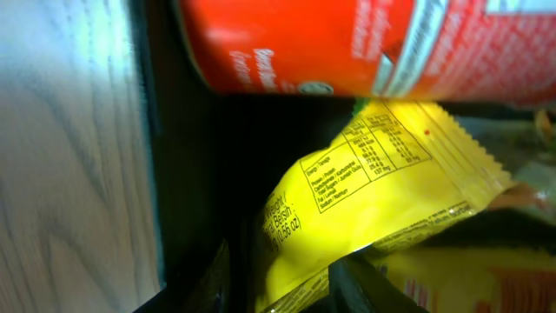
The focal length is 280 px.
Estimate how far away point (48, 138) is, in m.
0.163
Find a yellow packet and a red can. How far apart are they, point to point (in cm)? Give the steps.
Yellow packet: at (373, 183), depth ≈ 7.9 cm
Red can: at (347, 43), depth ≈ 6.4 cm
Offset across the image ≈ 3.5 cm
Depth offset = 7.9 - 6.4 = 1.5 cm
Distance = √(offset across the image² + depth offset²) = √(3.5² + 1.5²) = 3.8 cm
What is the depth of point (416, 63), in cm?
6.6
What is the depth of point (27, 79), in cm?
15.3
